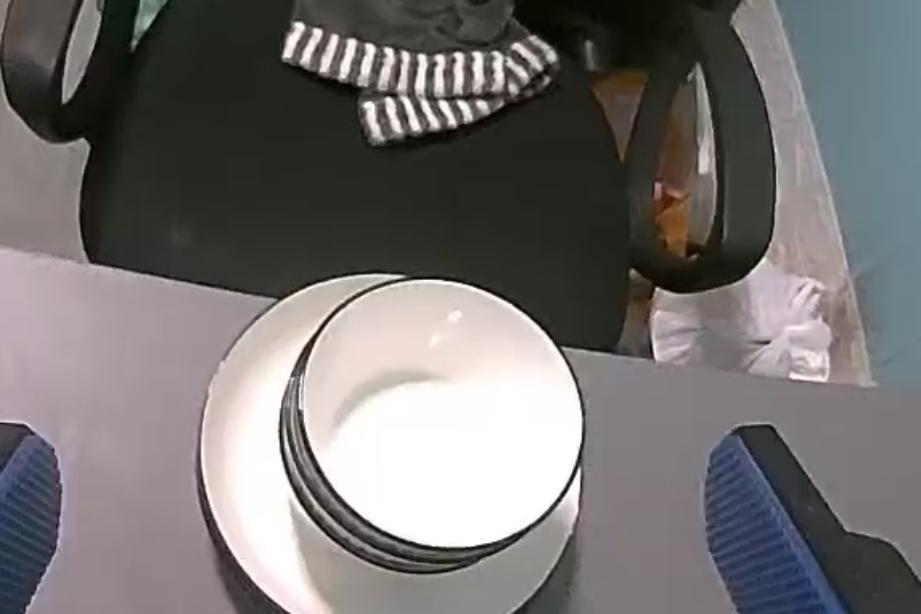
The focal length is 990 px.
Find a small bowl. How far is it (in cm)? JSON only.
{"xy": [433, 423], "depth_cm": 35.6}
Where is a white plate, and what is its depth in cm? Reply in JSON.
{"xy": [344, 598], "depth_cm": 37.4}
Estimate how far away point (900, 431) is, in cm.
54.5
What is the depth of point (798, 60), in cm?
116.0
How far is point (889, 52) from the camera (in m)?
0.97
